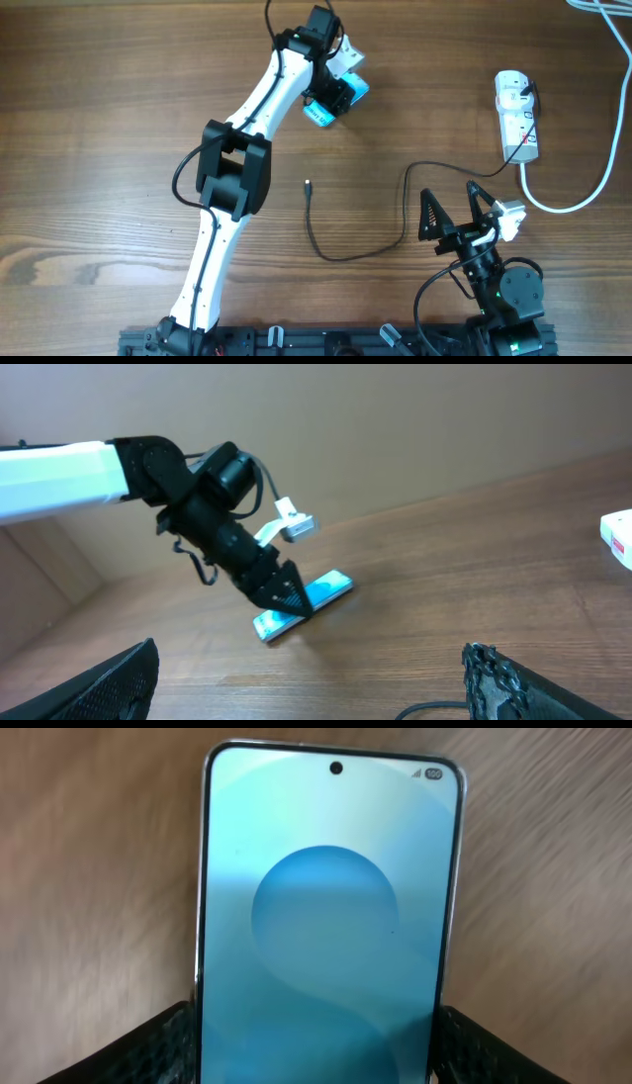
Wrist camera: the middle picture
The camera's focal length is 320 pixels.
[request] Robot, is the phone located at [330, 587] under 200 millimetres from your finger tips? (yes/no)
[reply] no
